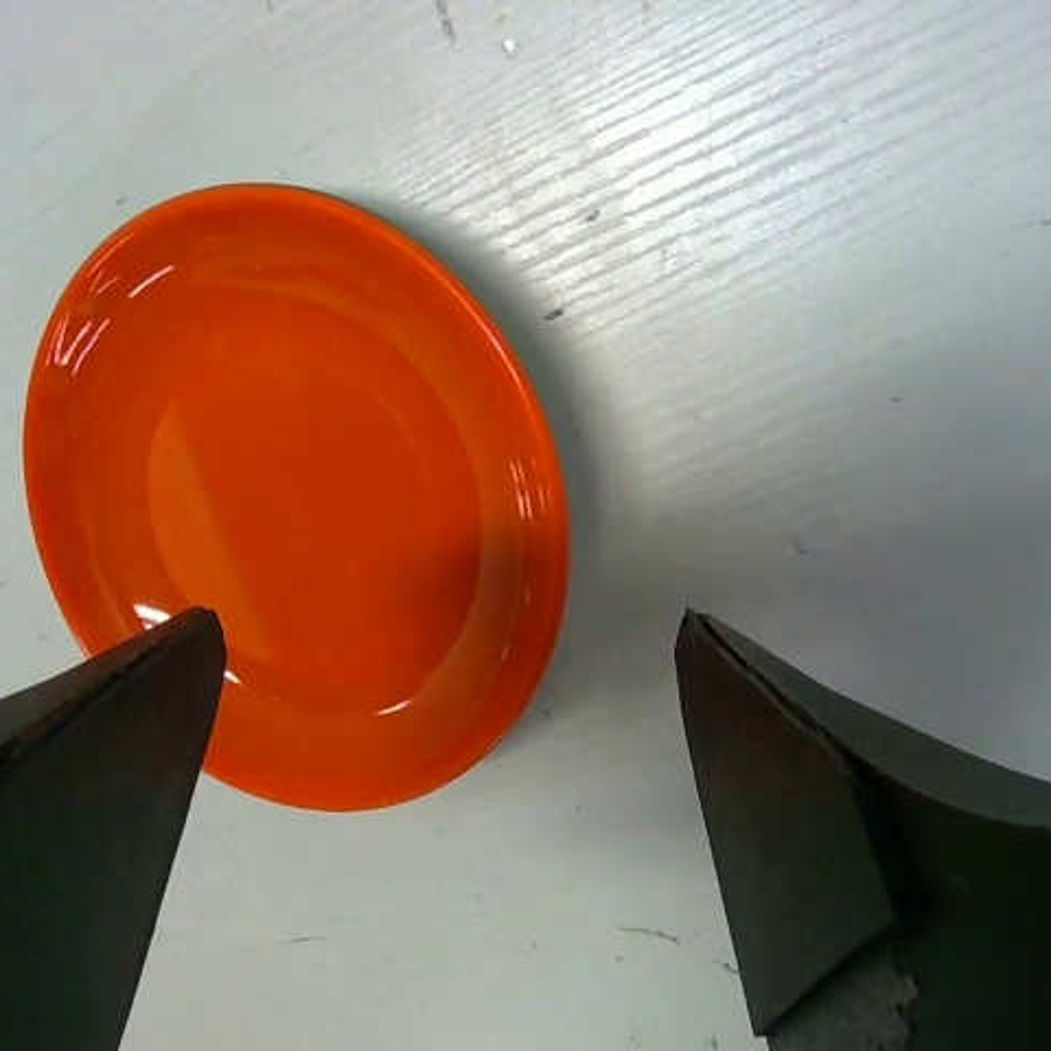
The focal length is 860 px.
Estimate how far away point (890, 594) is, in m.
0.182
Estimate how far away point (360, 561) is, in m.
0.218
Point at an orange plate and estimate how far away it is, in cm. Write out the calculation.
Position in the image: (287, 428)
Edge pixels: (79, 271), (520, 713)
Size in pixels = sqrt((520 - 79)^2 + (713 - 271)^2) = 624 px
Real size: about 14.8 cm
Distance = focal length * real size / size in pixels = 860 * 14.8 / 624 = 20.4 cm
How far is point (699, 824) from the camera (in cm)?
21.3
